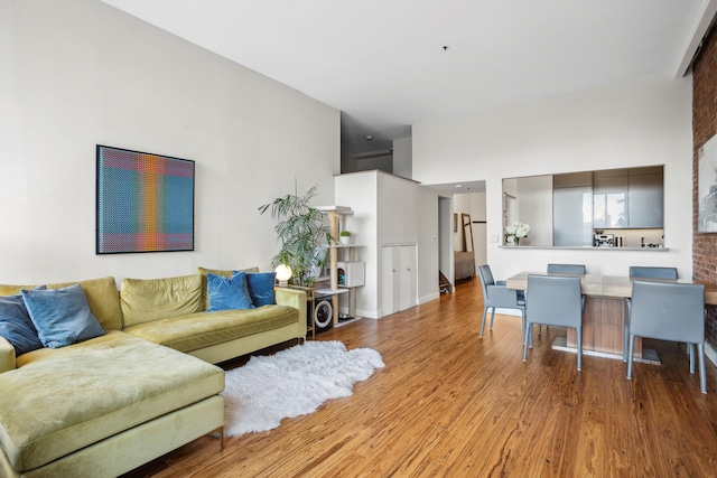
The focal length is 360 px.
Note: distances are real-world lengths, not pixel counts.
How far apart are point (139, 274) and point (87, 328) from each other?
890 mm

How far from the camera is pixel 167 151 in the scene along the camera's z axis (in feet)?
12.5

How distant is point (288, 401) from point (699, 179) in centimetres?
500

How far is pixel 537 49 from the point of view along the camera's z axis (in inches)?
165

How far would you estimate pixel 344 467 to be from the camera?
1.94 m

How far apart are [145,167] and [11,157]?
0.98 metres

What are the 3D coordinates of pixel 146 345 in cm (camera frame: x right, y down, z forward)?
(-151, 76, 257)

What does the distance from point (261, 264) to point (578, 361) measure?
3711 millimetres

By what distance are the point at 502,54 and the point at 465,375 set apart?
366 cm

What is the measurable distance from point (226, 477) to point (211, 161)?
3.37 m

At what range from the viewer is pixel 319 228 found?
16.3 feet

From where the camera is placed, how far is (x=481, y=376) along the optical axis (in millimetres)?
3184

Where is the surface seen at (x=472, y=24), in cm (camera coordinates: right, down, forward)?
(116, -220, 368)

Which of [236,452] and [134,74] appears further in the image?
[134,74]

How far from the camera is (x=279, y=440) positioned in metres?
2.20

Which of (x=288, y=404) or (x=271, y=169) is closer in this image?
(x=288, y=404)

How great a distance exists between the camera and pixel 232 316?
11.5 feet

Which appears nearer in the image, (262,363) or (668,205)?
(262,363)

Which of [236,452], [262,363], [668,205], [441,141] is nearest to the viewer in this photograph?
[236,452]

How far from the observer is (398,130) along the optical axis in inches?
288

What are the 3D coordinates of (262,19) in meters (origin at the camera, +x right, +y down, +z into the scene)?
(-0.97, -2.22, 3.64)

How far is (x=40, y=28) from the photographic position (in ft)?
9.77

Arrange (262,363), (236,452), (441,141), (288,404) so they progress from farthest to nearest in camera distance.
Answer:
(441,141) > (262,363) > (288,404) > (236,452)
